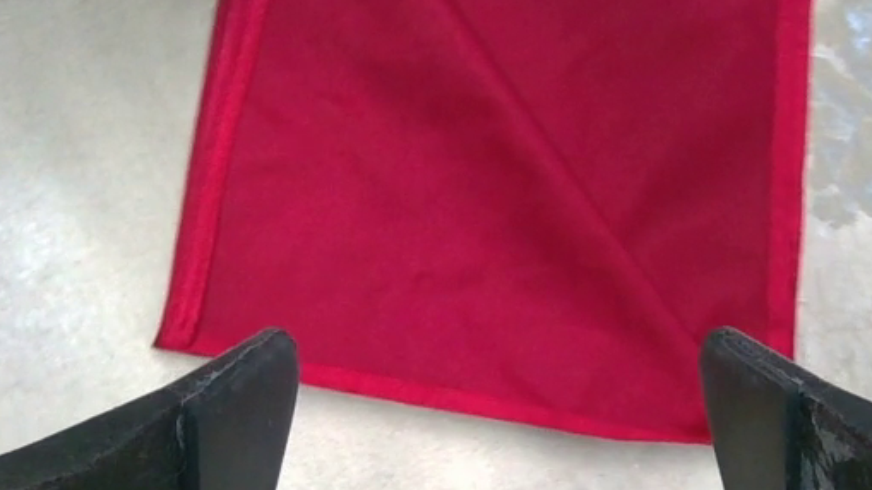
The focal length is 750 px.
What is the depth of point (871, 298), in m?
0.309
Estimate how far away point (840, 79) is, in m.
0.317
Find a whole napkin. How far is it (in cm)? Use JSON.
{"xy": [502, 132], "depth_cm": 29.0}
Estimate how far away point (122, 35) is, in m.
0.277
